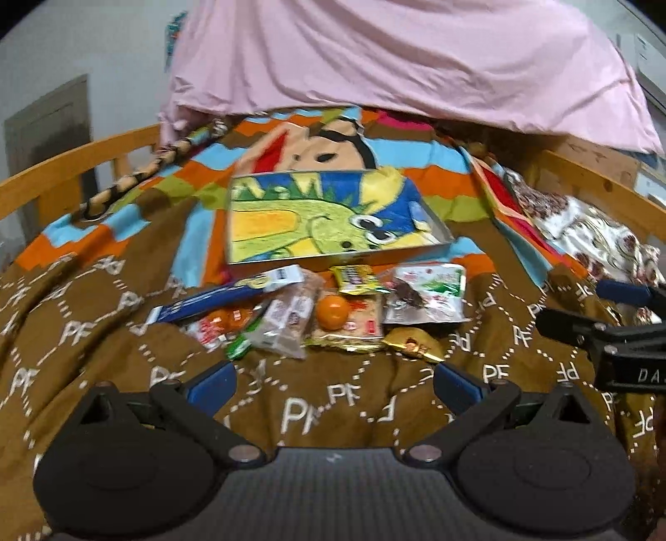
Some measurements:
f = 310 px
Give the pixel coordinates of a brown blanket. (333, 412)
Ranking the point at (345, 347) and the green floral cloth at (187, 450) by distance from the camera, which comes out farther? I can't see the green floral cloth here.
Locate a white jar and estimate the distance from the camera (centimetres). I can't see the white jar here.
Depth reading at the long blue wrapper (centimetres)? approx. 30.4 centimetres
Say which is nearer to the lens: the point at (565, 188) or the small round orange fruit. the small round orange fruit
